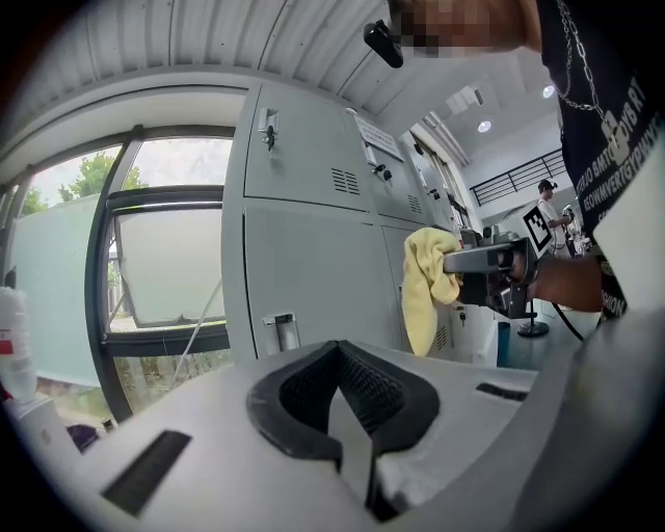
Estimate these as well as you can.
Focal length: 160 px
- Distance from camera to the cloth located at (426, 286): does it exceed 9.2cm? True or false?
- True.
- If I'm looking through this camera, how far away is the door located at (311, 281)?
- About 23.2cm.
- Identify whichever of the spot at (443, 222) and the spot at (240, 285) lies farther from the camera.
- The spot at (443, 222).
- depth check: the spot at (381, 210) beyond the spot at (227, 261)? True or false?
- True.
